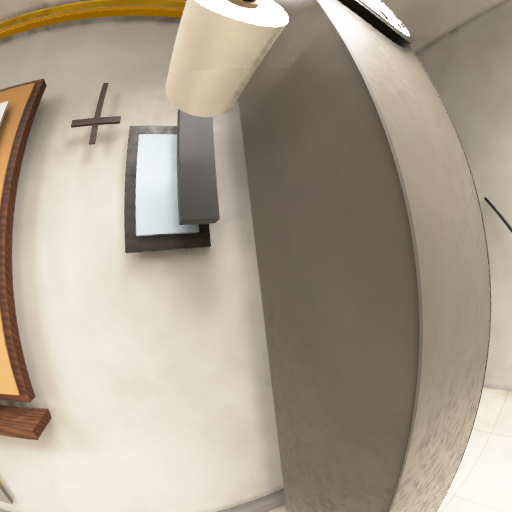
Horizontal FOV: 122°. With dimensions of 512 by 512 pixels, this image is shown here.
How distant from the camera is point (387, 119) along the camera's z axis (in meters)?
0.28

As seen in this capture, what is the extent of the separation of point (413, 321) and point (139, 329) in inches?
30.74

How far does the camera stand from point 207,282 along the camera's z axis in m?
0.85

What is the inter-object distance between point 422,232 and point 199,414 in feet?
3.02

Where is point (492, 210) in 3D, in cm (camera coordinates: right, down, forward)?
(184.0, -35.4, 119.4)

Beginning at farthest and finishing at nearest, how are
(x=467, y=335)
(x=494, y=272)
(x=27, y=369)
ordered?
(x=494, y=272), (x=27, y=369), (x=467, y=335)

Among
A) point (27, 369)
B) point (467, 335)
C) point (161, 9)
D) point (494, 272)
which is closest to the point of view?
point (467, 335)

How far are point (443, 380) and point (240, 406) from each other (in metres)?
0.78

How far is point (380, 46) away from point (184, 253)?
2.845 ft

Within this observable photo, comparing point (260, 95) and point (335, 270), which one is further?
point (260, 95)

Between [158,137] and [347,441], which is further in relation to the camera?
[158,137]

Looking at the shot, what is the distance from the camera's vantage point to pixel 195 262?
32.92 inches

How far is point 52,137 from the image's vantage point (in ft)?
2.06

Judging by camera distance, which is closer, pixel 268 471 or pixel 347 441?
pixel 347 441

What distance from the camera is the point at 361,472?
301mm

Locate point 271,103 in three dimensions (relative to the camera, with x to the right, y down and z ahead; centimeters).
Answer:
(3.9, -38.3, 51.9)

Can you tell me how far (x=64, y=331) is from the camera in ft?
2.00

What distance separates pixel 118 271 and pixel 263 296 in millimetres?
494

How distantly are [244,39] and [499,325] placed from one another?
232.3cm

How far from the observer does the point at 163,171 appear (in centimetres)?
74.8

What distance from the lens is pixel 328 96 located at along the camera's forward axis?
34.5 cm

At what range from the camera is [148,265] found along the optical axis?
2.513 feet

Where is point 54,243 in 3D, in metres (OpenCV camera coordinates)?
(-0.699, -0.043, 0.626)
